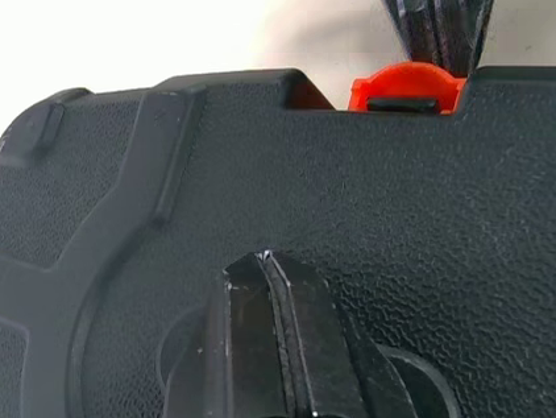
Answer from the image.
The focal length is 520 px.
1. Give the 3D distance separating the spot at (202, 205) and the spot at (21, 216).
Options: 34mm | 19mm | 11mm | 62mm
62mm
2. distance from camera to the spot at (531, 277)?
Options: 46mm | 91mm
91mm
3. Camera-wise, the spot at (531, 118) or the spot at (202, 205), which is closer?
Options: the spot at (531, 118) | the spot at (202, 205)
the spot at (531, 118)
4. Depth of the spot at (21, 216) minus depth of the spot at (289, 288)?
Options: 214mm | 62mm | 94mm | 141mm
62mm
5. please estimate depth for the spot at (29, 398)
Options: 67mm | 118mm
118mm
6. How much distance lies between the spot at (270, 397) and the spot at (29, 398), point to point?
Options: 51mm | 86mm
86mm
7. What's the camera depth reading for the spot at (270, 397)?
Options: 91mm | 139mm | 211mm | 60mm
60mm
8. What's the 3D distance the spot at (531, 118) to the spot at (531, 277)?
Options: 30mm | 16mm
30mm
